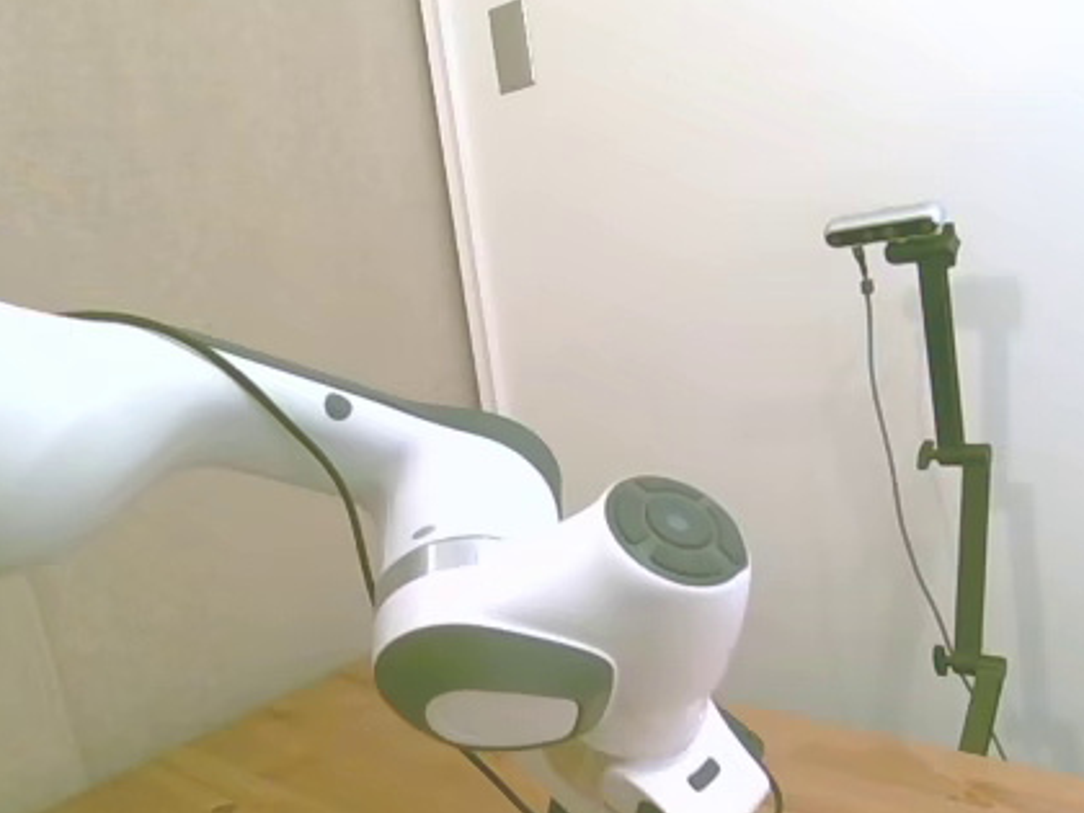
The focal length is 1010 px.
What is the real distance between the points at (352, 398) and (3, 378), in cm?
17.4
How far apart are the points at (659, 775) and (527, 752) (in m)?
0.125
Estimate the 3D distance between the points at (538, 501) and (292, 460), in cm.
12.3
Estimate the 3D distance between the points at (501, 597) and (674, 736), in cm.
13.4
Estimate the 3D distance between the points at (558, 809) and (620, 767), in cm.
14.2
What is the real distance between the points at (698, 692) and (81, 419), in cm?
29.7
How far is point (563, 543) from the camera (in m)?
0.452
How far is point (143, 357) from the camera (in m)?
0.414
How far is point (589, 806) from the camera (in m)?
0.605
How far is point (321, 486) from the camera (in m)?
0.520
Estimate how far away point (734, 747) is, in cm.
55.0
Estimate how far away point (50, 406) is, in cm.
36.1
